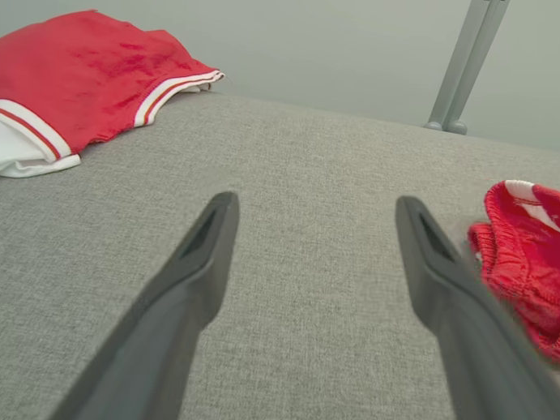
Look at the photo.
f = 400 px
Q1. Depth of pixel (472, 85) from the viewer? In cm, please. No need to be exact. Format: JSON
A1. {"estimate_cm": 68}

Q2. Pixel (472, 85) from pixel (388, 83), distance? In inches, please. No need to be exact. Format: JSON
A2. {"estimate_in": 6}

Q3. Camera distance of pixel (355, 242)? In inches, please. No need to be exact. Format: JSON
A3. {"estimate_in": 10}

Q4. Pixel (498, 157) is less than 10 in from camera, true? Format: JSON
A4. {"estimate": false}

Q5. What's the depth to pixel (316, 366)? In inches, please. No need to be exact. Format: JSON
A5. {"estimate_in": 7}

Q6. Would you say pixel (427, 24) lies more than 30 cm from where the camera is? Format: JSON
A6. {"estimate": true}

